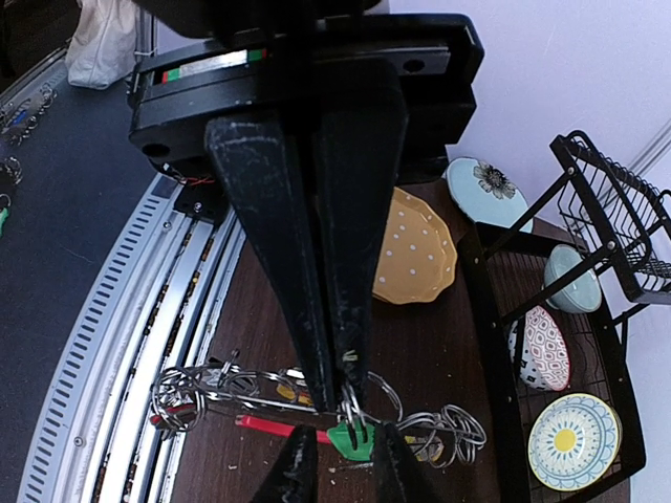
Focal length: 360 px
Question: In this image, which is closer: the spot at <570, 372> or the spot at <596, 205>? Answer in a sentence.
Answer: The spot at <596, 205> sits closer.

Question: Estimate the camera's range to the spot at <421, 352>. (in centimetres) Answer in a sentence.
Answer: It's 42.0cm away.

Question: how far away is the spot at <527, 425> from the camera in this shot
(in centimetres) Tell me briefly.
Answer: 38.2cm.

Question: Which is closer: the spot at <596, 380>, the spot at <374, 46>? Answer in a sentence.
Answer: The spot at <374, 46> is in front.

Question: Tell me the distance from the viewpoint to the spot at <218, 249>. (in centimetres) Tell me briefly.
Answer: 41.7cm.

